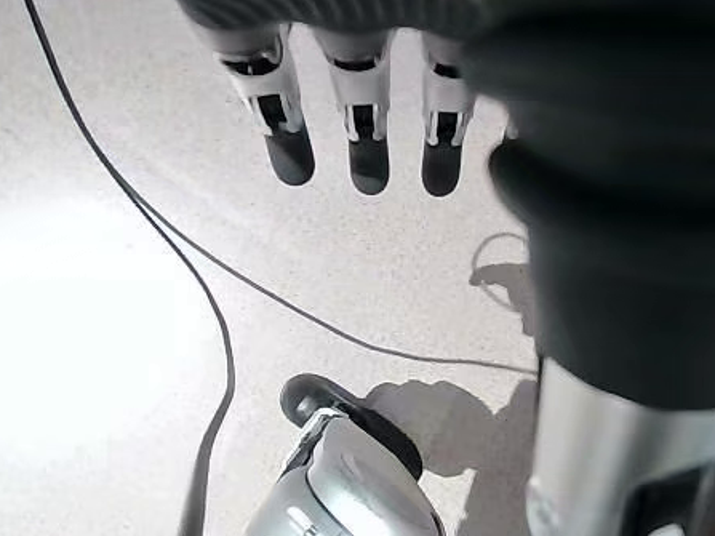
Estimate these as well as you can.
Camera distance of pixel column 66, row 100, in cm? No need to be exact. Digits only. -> 58
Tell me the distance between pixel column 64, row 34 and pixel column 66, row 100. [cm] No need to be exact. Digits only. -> 7
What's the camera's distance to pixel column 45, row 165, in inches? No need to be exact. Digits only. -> 22
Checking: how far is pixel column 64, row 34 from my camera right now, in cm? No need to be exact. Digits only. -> 59
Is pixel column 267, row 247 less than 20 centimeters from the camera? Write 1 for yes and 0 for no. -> 0
